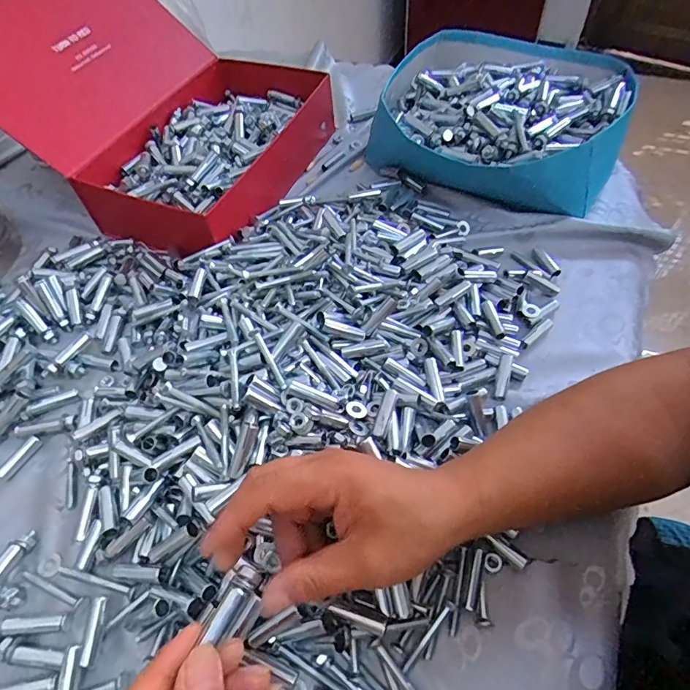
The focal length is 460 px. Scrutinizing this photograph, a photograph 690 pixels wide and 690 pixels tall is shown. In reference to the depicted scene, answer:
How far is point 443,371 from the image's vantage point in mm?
397

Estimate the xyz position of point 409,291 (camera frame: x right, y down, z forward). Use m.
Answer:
(0.062, -0.052, 0.439)

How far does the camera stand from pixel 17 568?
0.337 metres

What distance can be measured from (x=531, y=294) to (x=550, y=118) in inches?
7.82

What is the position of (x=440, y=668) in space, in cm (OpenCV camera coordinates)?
(6.1, 20.6, 29.1)

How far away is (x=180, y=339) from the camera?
38.8 cm

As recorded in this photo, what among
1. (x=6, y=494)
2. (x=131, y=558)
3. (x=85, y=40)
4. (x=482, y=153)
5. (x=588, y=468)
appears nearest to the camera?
(x=588, y=468)

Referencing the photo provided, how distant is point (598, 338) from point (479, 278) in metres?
0.124

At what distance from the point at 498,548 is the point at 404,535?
11.3 cm

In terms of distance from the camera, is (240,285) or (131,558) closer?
(131,558)

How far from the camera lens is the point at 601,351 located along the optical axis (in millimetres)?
422

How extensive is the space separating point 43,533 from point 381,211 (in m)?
0.441

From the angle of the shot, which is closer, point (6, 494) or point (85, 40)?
point (6, 494)

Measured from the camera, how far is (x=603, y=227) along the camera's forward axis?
1.623 ft

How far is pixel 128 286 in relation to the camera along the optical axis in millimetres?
477

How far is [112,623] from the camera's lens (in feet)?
1.022

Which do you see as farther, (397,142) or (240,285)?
(397,142)

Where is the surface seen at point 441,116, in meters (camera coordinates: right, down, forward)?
(0.109, -0.259, 0.517)

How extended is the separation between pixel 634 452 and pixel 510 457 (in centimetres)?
8.1

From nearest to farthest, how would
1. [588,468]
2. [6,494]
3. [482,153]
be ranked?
[588,468] → [6,494] → [482,153]

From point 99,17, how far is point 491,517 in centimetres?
68.7

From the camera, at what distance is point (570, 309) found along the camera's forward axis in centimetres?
45.0

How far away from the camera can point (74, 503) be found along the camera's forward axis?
1.198ft
